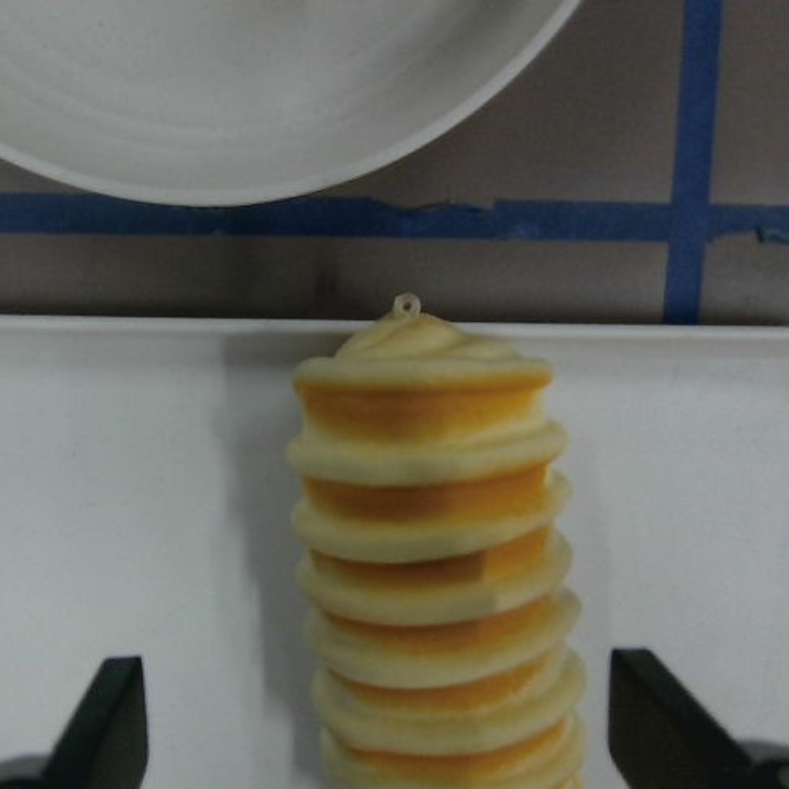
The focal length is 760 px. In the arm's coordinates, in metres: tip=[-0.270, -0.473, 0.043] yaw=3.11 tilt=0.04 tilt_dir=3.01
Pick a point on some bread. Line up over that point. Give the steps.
Bread: pixel (433, 559)
Where the gripper would land: (369, 658)
Offset right in the image ≈ 0.013 m
Offset up in the image ≈ 0.022 m
Image right, in the arm's axes = (cos(yaw), sin(yaw)) = (cos(3.11), sin(3.11)) = (-1.000, 0.032)
Image up, in the arm's axes = (-sin(yaw), cos(yaw)) = (-0.032, -1.000)
Move = offset right · image right + offset up · image up = 0.013 · (-1.000, 0.032) + 0.022 · (-0.032, -1.000) = (-0.014, -0.022) m
Target = tip + move = (-0.270, -0.473) + (-0.014, -0.022) = (-0.284, -0.495) m
Distance to move = √((-0.014)² + (-0.022)²) = 0.026 m
Lined up already (within 0.02 m)? 0.026 ≥ 0.02, so no
